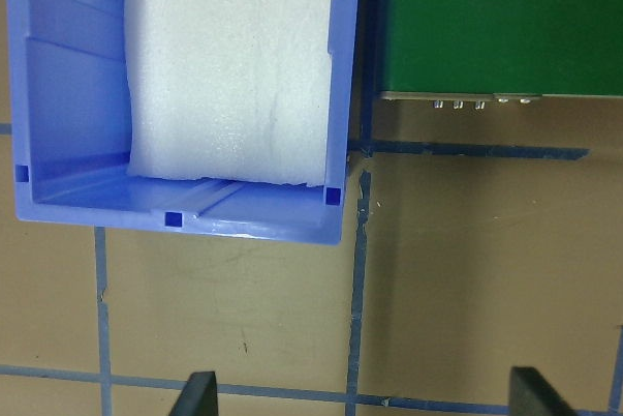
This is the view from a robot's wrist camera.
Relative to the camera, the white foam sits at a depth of 0.384 meters.
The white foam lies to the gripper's left.
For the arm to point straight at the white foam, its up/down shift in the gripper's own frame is 0.153 meters up.
